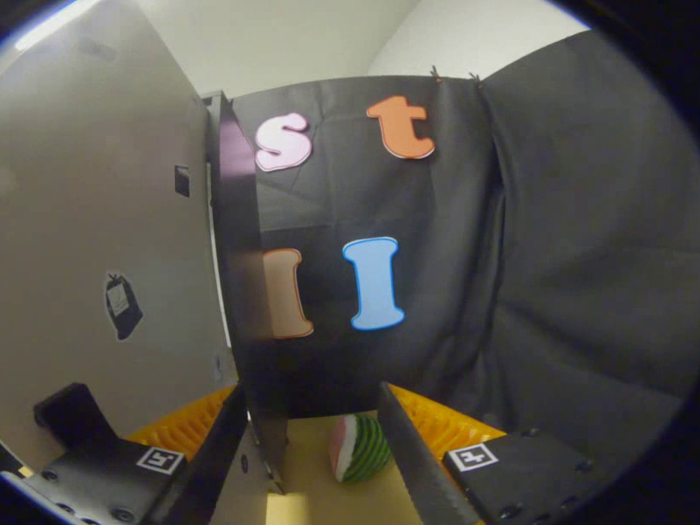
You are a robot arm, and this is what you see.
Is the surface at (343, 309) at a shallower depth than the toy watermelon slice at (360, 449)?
no
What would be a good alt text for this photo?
A robot gripper reaches toward a toy watermelon piece in front of a black cloth decorated with colorful letters.
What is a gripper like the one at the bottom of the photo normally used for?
It is used to grasp, hold and move objects.
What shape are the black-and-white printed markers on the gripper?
Square
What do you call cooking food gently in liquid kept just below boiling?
Simmering
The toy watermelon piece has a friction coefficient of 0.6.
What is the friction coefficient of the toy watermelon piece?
0.6
